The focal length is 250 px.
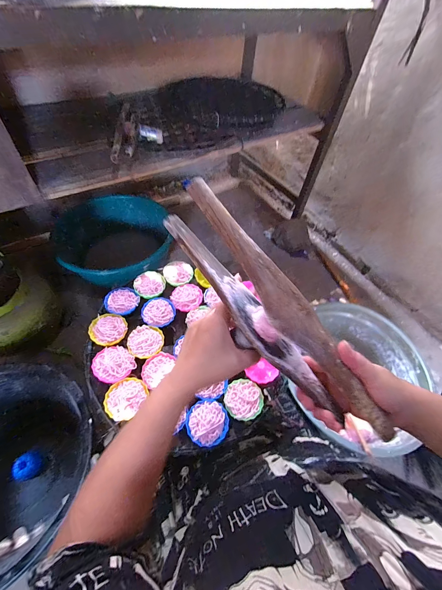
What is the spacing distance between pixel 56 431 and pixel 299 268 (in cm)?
107.8

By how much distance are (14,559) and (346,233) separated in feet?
4.623

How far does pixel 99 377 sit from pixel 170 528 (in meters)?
0.259

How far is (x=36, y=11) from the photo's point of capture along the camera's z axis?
36.9 centimetres

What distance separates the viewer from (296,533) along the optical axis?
9.23 inches

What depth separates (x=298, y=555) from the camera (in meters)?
0.219

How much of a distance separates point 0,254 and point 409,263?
1.341 meters

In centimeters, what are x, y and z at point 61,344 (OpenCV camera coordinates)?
(-52.6, 16.4, 83.5)

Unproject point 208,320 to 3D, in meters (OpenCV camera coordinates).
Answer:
(-0.015, 0.030, 0.297)

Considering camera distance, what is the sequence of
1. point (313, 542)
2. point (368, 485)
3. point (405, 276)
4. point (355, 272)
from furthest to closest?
point (355, 272) > point (405, 276) > point (368, 485) > point (313, 542)

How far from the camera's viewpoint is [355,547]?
8.34 inches

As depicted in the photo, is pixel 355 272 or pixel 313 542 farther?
pixel 355 272

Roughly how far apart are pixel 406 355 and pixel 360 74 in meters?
0.914

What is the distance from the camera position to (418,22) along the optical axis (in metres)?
0.660

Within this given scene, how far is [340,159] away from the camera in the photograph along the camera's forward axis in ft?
3.326

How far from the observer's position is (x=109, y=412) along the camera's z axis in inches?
14.32

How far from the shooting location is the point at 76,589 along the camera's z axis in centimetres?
19.5

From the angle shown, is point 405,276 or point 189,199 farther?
point 189,199

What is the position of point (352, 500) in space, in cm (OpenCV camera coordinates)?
(13.1, 20.5, 25.2)

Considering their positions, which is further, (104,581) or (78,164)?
(78,164)

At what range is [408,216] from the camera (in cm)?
90.0

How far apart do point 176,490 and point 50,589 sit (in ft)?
0.894

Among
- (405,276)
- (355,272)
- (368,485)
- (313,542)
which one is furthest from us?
(355,272)
